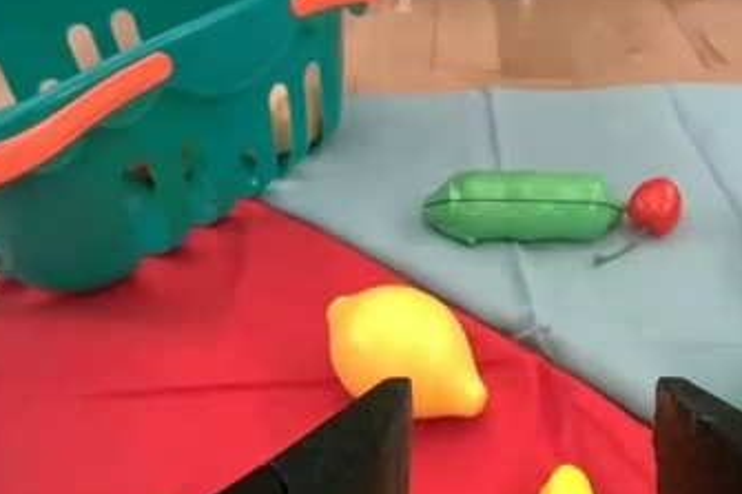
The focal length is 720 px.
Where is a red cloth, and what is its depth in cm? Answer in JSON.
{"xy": [89, 402], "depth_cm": 25.0}
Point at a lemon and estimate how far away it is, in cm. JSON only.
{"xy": [402, 351], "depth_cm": 23.1}
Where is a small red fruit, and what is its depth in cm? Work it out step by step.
Location: (656, 207)
Endpoints: (653, 178), (653, 235)
Span in pixels = 235 − 178 = 57 px
Physical span ≈ 2.6 cm
Depth = focal length × physical span ÷ span in pixels = 720 × 2.6 ÷ 57 = 32.8 cm
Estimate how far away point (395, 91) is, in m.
0.454
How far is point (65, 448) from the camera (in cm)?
23.3
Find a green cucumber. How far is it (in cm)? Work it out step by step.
Location: (523, 207)
Endpoints: (421, 208), (623, 204)
Span in pixels = √((623 − 421)² + (208 − 204)²) = 202 px
Physical span ≈ 9.0 cm
Depth = focal length × physical span ÷ span in pixels = 720 × 9.0 ÷ 202 = 32.1 cm
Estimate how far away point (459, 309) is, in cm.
28.8
